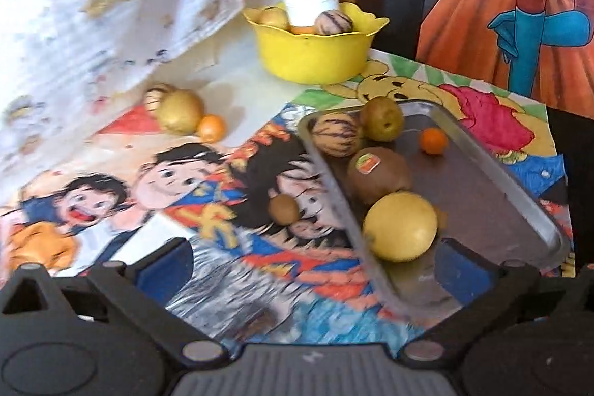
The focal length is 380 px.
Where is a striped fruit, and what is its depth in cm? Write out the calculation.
Position in the image: (336, 135)
Edge pixels: (312, 135), (360, 135)
Size in the image = 360 - 312 = 48 px
True size ~ 5.2 cm
Distance from the camera = focal length * true size / size in the image = 380 * 5.2 / 48 = 41.2 cm
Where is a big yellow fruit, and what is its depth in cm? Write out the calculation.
Position in the image: (399, 229)
Edge pixels: (374, 253), (427, 200)
Size in the image = sqrt((427 - 374)**2 + (253 - 200)**2) = 75 px
True size ~ 5.8 cm
Distance from the camera = focal length * true size / size in the image = 380 * 5.8 / 75 = 29.4 cm
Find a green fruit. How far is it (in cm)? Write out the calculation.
Position in the image: (382, 117)
Edge pixels: (374, 98), (389, 141)
Size in the image = sqrt((389 - 374)**2 + (141 - 98)**2) = 46 px
True size ~ 5.2 cm
Distance from the camera = focal length * true size / size in the image = 380 * 5.2 / 46 = 43.0 cm
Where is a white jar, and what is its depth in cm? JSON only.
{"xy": [305, 0], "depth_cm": 49.3}
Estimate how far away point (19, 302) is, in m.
0.07
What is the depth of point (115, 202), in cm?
33.1
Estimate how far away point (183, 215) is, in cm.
31.7
